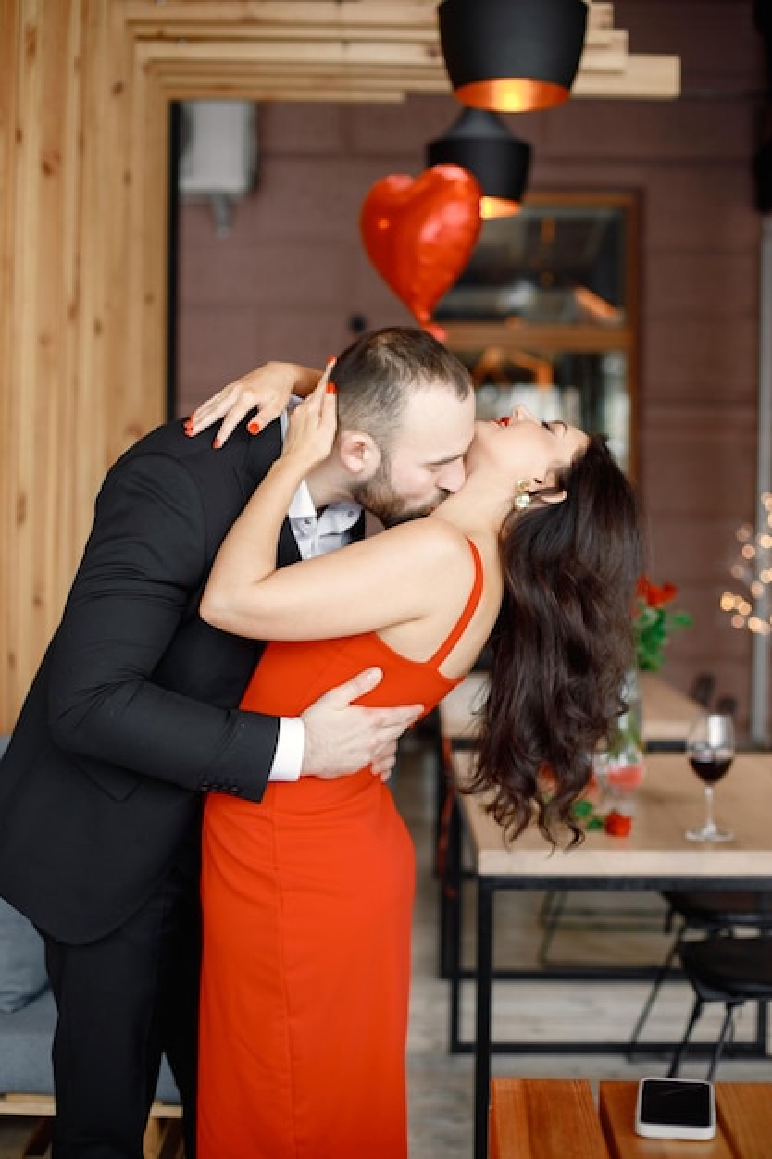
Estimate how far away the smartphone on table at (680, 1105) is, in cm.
195.3
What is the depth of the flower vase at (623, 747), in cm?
314.8
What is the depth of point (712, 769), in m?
2.982
